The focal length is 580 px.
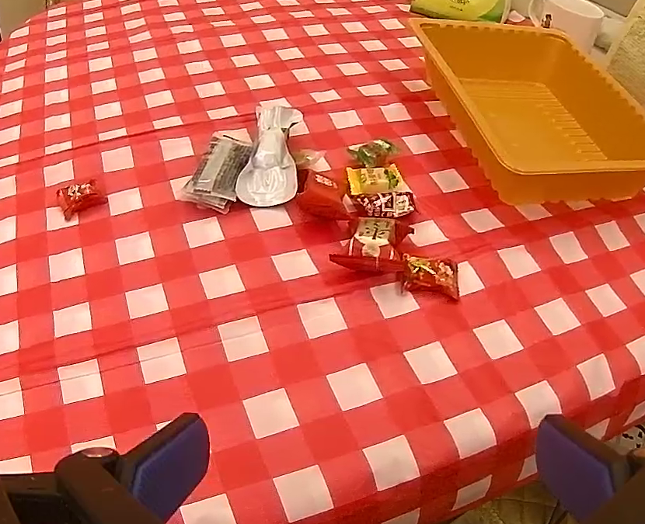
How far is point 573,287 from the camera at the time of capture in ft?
1.403

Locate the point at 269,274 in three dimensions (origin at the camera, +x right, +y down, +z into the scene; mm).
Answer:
(-39, 9, 418)

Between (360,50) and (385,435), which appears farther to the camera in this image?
(360,50)

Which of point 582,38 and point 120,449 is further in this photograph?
point 582,38

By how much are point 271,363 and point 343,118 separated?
0.290m

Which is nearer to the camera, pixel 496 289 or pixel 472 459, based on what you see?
pixel 472 459

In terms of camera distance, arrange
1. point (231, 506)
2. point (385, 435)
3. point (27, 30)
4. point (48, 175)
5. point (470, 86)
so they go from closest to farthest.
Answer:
point (231, 506) < point (385, 435) < point (48, 175) < point (470, 86) < point (27, 30)

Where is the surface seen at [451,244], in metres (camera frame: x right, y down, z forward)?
(0.100, -0.014, 0.447)

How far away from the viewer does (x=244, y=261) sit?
42.6 cm

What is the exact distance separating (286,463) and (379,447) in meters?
0.056

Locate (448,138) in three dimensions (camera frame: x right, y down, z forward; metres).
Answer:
(0.124, -0.124, 0.558)

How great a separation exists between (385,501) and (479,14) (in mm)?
667

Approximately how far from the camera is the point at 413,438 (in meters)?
0.333

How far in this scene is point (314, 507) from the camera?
305 millimetres

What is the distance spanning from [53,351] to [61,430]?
59 mm

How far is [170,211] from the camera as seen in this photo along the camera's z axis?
1.509 ft

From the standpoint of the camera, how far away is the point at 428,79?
0.614m

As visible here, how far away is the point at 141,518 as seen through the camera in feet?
0.247

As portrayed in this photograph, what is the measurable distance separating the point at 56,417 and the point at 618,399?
38.9cm

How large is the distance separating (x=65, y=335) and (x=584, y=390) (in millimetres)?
360

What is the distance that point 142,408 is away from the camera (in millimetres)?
337

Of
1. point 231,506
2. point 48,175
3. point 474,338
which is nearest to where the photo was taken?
point 231,506

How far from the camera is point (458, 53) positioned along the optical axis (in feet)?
2.037
